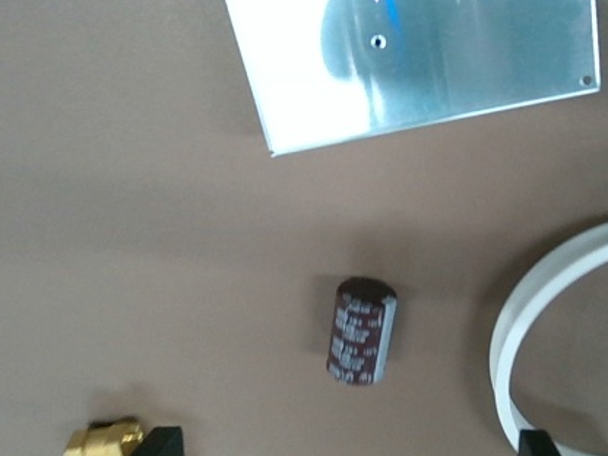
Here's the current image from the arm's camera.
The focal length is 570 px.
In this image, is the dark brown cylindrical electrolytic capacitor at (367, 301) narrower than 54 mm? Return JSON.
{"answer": true}
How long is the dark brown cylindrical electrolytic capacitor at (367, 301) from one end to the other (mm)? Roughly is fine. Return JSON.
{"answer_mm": 52}
